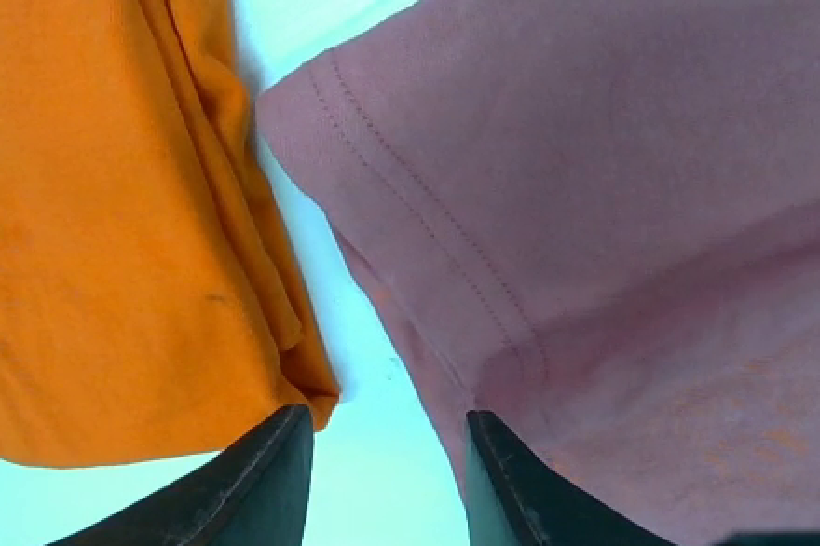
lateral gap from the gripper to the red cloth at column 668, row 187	Right by 0.062 meters.
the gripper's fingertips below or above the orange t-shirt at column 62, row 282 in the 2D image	Below.
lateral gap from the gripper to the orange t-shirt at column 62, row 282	Left by 0.091 meters.
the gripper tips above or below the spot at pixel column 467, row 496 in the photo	Above.
